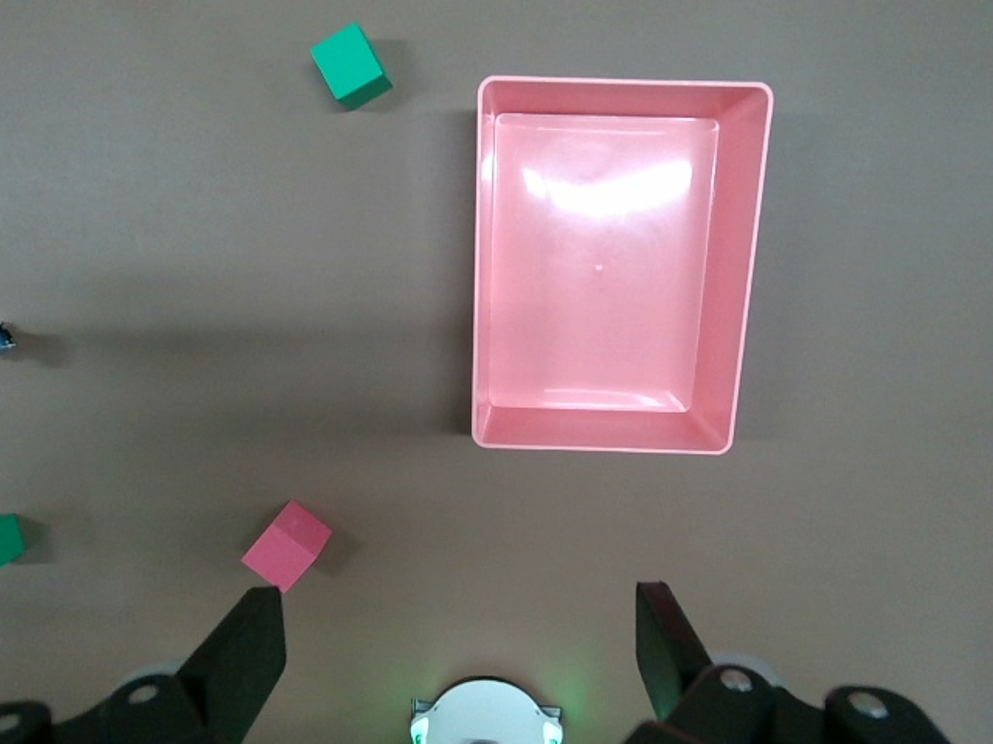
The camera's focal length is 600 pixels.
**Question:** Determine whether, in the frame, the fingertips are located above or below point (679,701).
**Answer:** above

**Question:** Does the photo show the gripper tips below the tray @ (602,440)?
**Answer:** yes

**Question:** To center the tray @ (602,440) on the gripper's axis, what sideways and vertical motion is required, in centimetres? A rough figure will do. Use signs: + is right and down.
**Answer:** [11, 5]

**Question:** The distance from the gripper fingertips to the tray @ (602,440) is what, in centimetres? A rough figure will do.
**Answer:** 43

